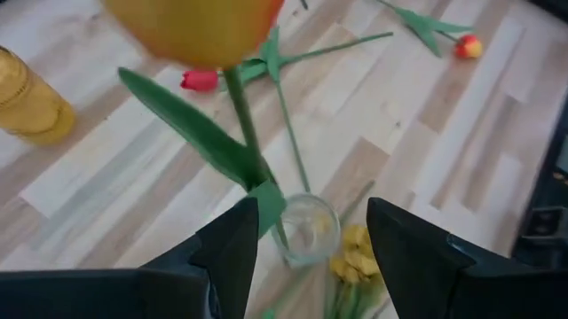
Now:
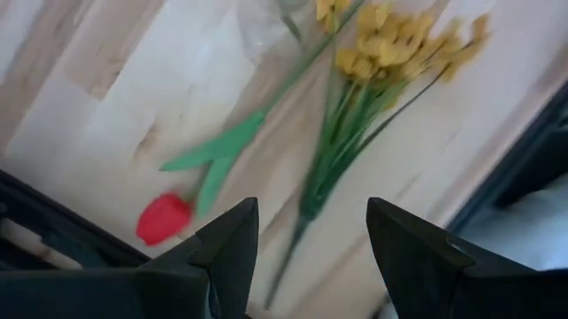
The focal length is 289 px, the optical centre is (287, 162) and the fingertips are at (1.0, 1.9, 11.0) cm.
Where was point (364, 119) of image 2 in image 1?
[357, 313]
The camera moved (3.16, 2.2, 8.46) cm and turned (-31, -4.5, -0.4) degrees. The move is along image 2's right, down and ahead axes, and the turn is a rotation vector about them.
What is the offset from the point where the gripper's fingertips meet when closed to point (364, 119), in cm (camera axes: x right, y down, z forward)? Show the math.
Same point in image 1: (357, 313)
Lens distortion: small, but the point shifts too little to triangulate reliably
Estimated depth ≈ 25.0 cm
Right of the camera = (x - centre x) · depth / focal length = (364 - 287) · 25.0 / 289 = 6.7 cm
Down from the camera = (y - centre y) · depth / focal length = (119 - 162) · 25.0 / 289 = -3.7 cm
From the fingertips = (right, down, depth) - fingertips = (6.7, -3.7, 25.0) - (1.0, 1.9, 11.0) = (5.7, -5.6, 14.0) cm
Is that point where the fingertips would close? no
